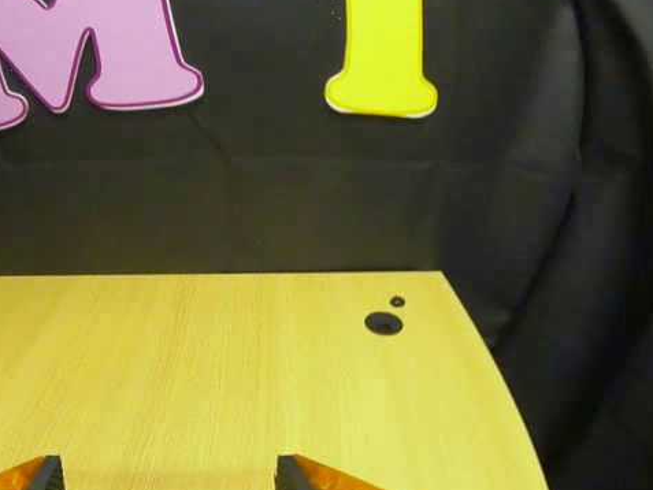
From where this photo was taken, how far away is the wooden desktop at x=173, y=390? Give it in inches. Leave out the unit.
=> 18
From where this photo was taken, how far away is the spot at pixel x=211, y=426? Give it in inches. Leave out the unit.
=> 17
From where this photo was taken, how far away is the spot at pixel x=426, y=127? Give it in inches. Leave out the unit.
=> 24
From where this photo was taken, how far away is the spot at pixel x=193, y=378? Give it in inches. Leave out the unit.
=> 19
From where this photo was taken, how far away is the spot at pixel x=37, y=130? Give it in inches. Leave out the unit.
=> 19
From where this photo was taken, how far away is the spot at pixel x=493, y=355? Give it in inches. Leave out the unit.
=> 35
